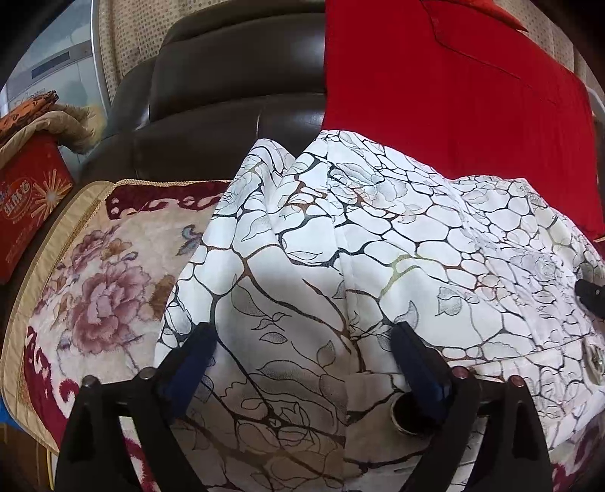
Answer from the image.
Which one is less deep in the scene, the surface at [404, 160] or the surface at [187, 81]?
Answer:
the surface at [404, 160]
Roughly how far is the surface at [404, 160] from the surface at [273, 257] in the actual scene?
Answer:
203 mm
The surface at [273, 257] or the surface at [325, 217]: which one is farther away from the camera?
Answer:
the surface at [325, 217]
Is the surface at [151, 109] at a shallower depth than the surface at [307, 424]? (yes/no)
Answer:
no
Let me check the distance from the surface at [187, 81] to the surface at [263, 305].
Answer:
547 mm
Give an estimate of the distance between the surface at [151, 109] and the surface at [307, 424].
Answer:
701 mm
